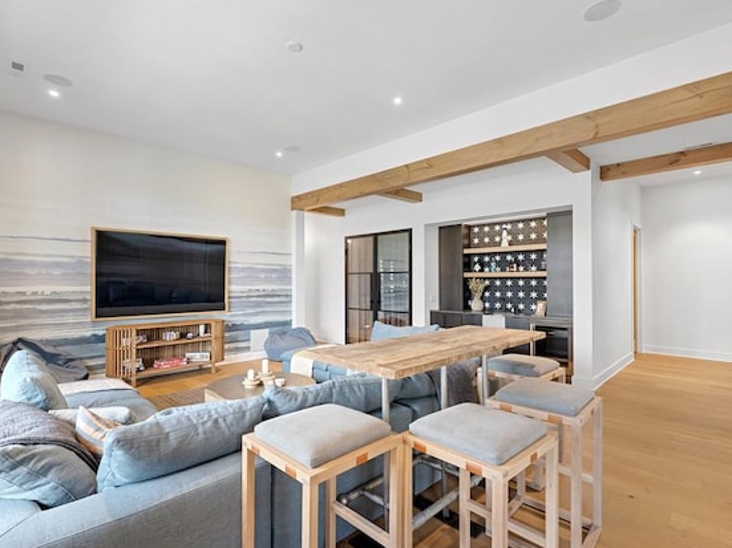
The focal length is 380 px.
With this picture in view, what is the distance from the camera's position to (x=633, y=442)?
310 cm

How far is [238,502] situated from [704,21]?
373 cm

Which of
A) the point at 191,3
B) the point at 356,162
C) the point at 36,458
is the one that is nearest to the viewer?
the point at 36,458

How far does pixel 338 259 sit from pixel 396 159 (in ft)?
11.8

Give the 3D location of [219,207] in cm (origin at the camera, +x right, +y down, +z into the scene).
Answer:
(-211, -96, 541)

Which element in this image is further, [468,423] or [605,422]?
[605,422]

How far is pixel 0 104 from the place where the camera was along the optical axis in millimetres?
3584

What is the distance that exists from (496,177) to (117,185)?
4873 mm

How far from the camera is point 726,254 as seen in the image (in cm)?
598

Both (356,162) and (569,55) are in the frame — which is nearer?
(569,55)

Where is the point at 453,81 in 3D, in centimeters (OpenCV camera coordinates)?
(72, -160, 321)

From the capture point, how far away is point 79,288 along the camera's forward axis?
417 cm

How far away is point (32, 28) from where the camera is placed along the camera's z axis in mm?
2486

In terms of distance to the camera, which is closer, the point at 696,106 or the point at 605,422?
the point at 696,106

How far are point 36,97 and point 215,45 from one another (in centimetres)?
219

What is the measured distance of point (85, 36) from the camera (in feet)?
8.41

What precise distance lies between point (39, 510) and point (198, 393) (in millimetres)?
3234

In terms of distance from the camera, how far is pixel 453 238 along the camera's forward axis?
6427mm

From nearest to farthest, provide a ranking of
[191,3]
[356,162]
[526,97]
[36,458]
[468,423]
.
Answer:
[36,458]
[468,423]
[191,3]
[526,97]
[356,162]

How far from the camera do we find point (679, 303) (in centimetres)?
636

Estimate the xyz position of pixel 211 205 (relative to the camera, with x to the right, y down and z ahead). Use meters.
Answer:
(-2.20, -0.98, 5.32)

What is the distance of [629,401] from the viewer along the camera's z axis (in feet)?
13.5

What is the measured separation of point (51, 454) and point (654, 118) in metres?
3.80
